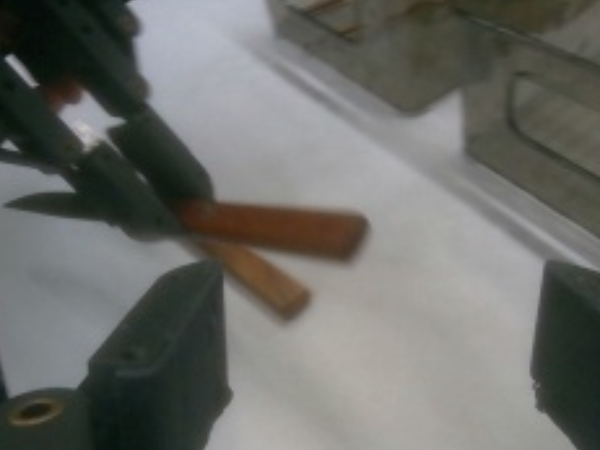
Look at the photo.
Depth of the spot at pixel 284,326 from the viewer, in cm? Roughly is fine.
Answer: 24 cm or so.
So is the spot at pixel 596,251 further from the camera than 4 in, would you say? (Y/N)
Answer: Y.
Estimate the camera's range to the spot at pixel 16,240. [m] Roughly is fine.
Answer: It's 0.32 m away.
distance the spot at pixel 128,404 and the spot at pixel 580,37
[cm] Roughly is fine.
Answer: Approximately 30 cm.
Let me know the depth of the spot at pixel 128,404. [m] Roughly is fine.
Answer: I'd say 0.07 m.
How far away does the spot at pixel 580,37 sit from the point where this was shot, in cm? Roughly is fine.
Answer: 29 cm, roughly.
